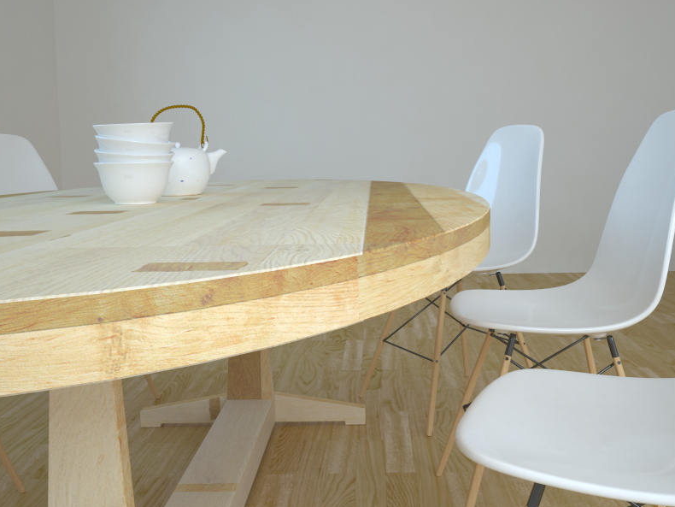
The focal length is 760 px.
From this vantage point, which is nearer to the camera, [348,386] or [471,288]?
[348,386]

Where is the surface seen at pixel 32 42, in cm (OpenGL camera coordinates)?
(-183, 127, -456)

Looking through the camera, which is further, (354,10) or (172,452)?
(354,10)

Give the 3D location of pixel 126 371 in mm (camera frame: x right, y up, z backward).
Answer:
(-156, -87, -574)

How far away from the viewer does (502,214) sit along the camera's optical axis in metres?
2.50

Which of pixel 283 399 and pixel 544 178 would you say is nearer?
pixel 283 399

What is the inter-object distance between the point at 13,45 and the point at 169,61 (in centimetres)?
94

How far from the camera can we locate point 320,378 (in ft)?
9.14

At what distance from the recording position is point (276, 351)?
317 centimetres

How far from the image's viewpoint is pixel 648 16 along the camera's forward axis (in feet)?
15.3

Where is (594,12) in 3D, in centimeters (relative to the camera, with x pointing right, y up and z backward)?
(164, 154, -469)

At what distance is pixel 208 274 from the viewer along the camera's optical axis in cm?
62

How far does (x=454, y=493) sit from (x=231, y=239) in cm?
121

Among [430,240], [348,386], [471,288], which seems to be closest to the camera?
[430,240]

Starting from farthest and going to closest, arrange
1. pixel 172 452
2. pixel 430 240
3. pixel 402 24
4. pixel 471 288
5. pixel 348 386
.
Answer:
pixel 402 24, pixel 471 288, pixel 348 386, pixel 172 452, pixel 430 240

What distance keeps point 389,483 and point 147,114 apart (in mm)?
3614

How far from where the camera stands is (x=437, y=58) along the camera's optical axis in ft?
15.7

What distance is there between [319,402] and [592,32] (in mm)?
3470

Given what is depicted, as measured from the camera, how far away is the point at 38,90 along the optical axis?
4637 mm

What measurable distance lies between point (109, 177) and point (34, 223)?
1.13 ft

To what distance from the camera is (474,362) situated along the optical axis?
2.94 meters

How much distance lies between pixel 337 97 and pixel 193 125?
0.95 meters

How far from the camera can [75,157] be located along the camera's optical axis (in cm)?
498
